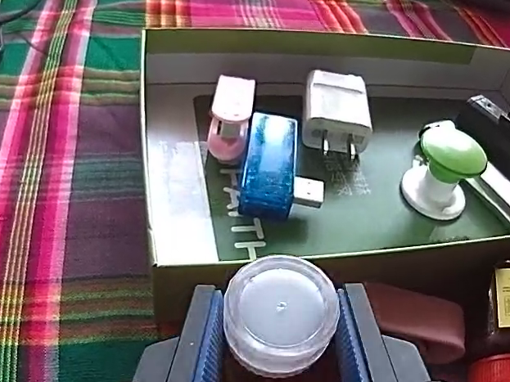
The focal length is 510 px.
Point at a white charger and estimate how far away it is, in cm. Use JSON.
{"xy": [337, 109], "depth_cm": 24.6}
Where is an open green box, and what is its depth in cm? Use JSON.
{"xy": [358, 259], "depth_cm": 16.5}
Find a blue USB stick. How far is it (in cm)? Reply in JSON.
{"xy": [271, 166], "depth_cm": 21.6}
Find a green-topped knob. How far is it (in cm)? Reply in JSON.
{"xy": [444, 171], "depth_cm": 21.3}
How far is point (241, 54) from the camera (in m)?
0.269
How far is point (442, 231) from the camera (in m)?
0.225
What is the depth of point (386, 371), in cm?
8.4
